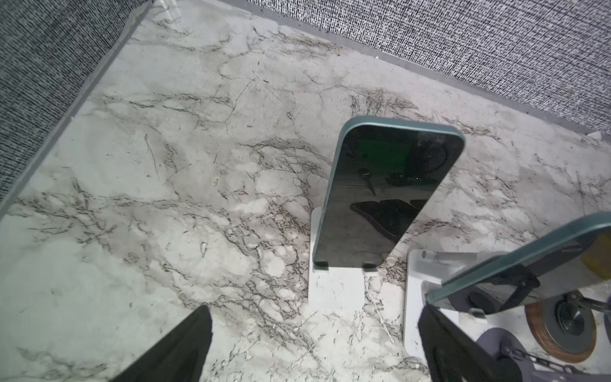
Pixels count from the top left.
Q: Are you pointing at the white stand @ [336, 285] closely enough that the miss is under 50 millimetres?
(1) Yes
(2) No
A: 2
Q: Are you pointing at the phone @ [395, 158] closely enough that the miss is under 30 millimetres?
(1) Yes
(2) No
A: 2
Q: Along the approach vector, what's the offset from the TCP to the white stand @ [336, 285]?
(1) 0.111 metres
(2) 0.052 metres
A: 1
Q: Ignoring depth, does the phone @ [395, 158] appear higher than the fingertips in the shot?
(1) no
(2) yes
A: 2
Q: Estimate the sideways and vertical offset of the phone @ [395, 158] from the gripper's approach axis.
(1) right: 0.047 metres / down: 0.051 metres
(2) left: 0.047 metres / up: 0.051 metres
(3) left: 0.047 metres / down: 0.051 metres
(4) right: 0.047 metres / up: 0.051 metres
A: 4
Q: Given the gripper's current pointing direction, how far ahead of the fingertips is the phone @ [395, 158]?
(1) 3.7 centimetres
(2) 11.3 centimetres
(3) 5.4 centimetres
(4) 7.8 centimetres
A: 3
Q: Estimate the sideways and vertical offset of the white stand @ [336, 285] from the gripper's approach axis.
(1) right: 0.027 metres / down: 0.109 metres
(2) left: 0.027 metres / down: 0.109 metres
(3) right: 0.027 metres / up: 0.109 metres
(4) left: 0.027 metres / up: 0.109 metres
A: 1
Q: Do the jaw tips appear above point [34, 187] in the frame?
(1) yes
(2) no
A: 2
